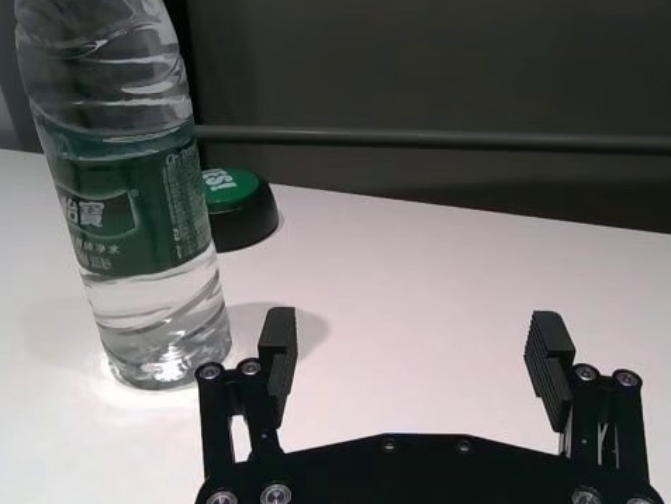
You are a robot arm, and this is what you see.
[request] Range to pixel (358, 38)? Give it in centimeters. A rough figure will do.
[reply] 82 cm
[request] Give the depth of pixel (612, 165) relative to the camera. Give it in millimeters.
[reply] 795 mm
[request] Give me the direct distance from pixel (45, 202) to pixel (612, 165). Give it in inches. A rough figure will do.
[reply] 29 in
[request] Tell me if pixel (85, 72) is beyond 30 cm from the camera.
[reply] No
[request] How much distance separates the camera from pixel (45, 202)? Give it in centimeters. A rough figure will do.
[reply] 48 cm
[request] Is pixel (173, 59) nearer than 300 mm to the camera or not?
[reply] Yes
